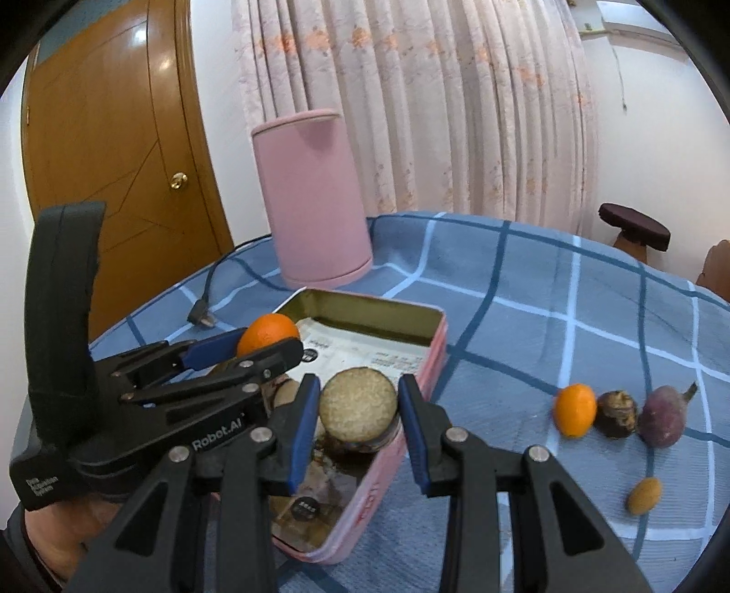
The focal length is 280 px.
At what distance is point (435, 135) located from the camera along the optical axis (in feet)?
3.171

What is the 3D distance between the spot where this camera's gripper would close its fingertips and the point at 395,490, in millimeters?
82

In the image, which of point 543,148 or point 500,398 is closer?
point 500,398

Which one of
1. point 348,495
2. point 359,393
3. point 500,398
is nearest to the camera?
point 359,393

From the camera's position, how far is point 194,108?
0.664 metres

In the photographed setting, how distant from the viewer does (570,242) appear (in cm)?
27.2

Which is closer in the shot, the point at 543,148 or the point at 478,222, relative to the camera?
the point at 478,222

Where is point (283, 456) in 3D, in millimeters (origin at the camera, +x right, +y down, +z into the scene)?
(-21, 41, 70)

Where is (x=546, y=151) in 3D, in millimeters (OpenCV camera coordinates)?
(1179, -1001, 1218)

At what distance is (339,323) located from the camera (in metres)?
0.291

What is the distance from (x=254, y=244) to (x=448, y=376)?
16.81 inches

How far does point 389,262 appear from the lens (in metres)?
0.397

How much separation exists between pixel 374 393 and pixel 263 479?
0.059 metres

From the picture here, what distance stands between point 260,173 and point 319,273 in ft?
0.502

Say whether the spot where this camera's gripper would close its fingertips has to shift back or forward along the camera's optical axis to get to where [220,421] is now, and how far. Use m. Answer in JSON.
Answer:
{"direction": "back", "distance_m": 0.044}

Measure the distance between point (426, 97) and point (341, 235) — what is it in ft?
3.262

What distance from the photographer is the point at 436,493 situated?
0.065 m

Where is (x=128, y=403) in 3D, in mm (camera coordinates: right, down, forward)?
(-95, 38, 83)

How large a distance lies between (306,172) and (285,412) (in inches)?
10.94

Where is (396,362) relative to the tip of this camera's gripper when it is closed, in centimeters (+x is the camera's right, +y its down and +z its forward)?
(3.3, 0.7, 11.0)

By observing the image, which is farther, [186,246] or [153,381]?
[186,246]

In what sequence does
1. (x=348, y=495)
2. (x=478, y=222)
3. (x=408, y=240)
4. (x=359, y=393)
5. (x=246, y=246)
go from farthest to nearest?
(x=246, y=246) → (x=408, y=240) → (x=478, y=222) → (x=348, y=495) → (x=359, y=393)

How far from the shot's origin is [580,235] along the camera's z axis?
5.555ft

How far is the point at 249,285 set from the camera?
40.0cm

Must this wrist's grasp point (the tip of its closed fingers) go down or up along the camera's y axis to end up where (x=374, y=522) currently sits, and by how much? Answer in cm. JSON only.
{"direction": "down", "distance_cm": 8.9}

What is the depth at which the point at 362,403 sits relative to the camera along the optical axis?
109 mm

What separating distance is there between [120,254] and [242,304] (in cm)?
82.4
